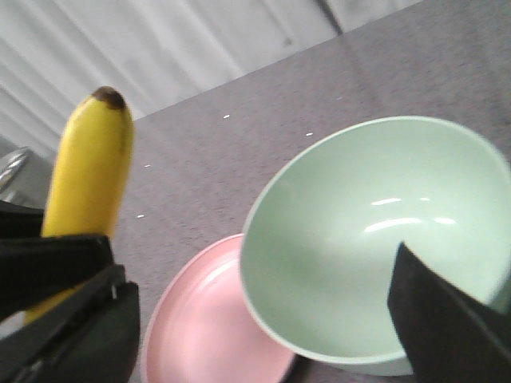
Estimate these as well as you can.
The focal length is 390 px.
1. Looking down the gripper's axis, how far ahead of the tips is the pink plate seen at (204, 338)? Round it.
0.23 meters
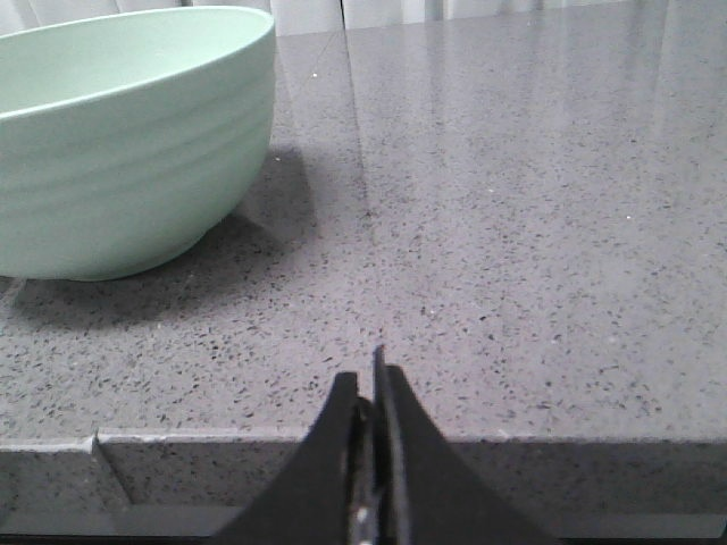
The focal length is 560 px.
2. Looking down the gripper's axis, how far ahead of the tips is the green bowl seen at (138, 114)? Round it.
0.10 meters
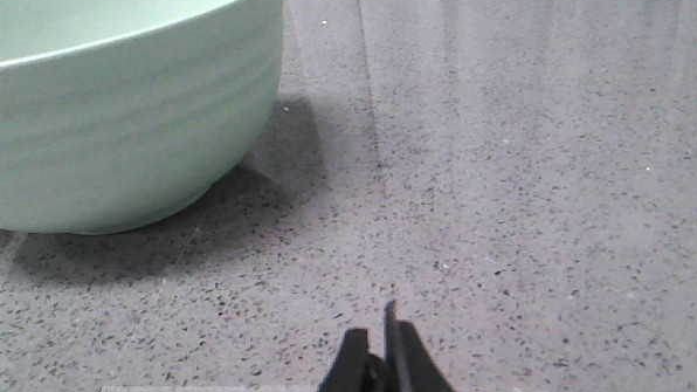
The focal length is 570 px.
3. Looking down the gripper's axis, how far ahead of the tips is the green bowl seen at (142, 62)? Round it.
0.10 meters
